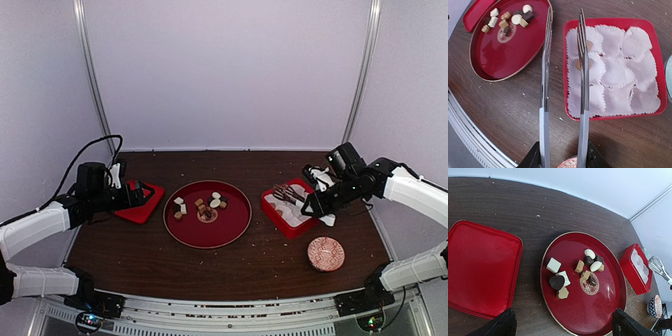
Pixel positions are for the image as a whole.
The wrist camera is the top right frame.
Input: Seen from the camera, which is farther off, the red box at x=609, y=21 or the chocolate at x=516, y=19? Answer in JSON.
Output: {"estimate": "chocolate"}
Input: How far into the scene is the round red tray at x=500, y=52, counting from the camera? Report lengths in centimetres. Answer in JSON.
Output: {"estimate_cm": 29.9}
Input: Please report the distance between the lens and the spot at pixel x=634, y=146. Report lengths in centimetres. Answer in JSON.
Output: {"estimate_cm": 20.3}
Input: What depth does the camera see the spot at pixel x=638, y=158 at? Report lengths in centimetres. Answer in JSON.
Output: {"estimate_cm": 19.6}
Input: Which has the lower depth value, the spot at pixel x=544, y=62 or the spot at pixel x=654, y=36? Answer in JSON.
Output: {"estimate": "spot at pixel x=544, y=62"}
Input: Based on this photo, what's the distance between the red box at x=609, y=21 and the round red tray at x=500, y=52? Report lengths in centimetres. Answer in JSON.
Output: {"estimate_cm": 28.7}
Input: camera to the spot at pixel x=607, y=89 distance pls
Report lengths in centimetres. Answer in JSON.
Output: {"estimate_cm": 21.1}
